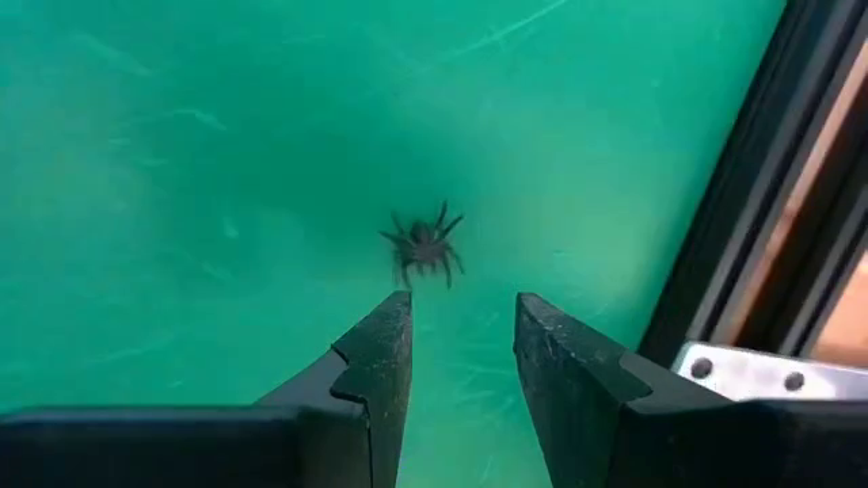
In this picture, how far from the camera is the black plastic spider at (x=423, y=250)?
It's about 16.4 cm away.
hmm, the black plastic spider at (x=423, y=250)... left of my hand or right?
It's left for the black plastic spider at (x=423, y=250).
